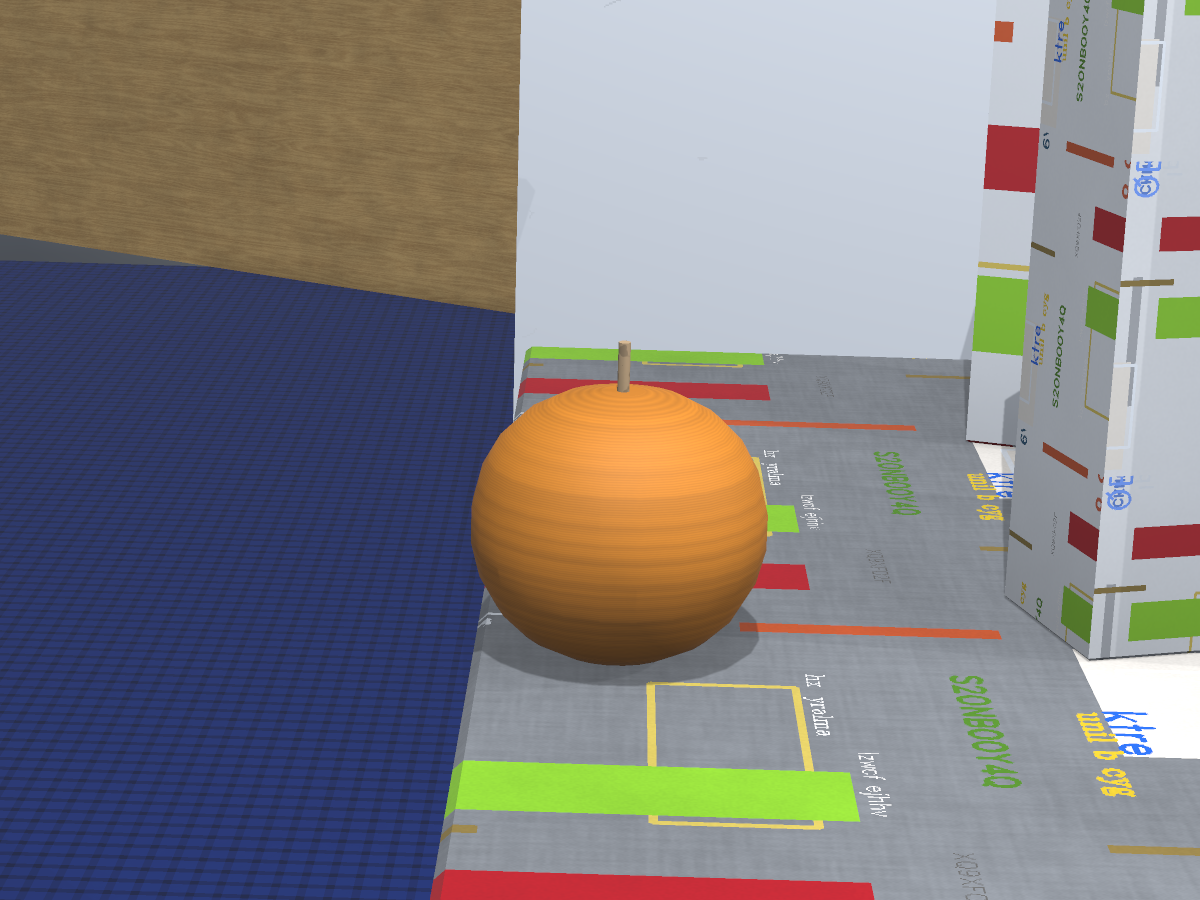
Depth-wise, the spot at pixel column 1005, row 164 or the spot at pixel column 1089, row 381: which comes first?
spot at pixel column 1089, row 381
Where along the depth axis is the spot at pixel column 467, row 569, counting from the camera? Answer in cm. Number only.
324
Distance of the spot at pixel column 1092, row 246 from the lens? Answer in cm. Number only.
52
which is nearer, the spot at pixel column 589, row 380 or the spot at pixel column 911, row 836
spot at pixel column 911, row 836
How far is the spot at pixel column 1005, row 164 away from the spot at pixel column 1089, row 381? Answer in cm. Number only.
16
depth of the spot at pixel column 111, row 33
Answer in cm. Number only.
501
